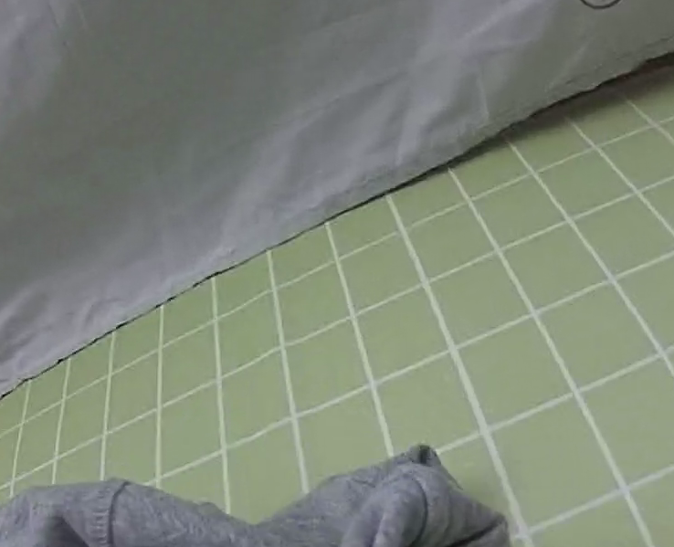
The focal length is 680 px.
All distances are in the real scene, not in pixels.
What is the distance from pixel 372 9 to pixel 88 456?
28.4 cm

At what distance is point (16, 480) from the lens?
36.4 centimetres

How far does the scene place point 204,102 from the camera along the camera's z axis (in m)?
0.368

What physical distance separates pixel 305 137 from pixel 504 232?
12.9 cm

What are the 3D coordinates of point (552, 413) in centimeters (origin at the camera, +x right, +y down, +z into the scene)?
(8.1, 5.1, 24.5)

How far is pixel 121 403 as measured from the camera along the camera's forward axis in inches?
14.50

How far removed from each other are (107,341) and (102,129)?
0.139 metres

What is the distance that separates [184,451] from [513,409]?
0.160 meters

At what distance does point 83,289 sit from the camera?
0.429 m

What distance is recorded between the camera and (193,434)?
32.3 cm

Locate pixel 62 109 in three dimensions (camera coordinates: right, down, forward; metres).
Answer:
(-0.150, -0.096, 0.350)

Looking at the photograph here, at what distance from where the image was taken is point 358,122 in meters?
0.383

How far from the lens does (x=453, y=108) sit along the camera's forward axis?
0.368 meters

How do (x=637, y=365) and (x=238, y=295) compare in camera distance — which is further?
(x=238, y=295)

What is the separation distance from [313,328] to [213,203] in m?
0.118

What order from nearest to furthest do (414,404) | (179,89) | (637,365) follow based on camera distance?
(637,365)
(414,404)
(179,89)

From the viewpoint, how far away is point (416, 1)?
13.39 inches

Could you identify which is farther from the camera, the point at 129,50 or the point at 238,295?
the point at 238,295

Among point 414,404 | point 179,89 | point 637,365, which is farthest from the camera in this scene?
point 179,89

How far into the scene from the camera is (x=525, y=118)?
396mm

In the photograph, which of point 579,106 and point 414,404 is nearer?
point 414,404

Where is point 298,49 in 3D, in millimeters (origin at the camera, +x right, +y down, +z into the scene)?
(-21, -122, 355)

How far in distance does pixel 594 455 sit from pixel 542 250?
11.5 cm
